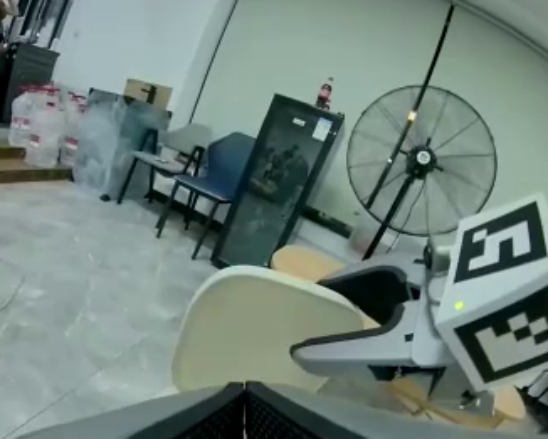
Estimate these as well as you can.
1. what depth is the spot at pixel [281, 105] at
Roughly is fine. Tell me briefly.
4 feet from the camera.
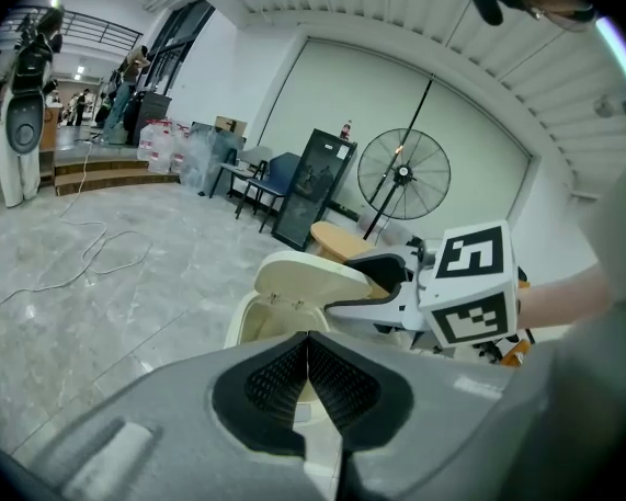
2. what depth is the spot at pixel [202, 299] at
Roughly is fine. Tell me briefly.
2 feet from the camera.
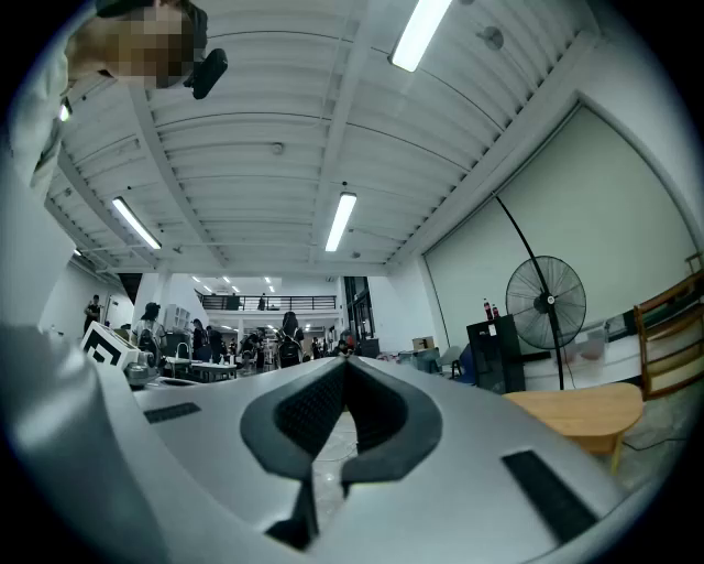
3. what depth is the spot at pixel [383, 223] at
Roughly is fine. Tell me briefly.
9 feet from the camera.
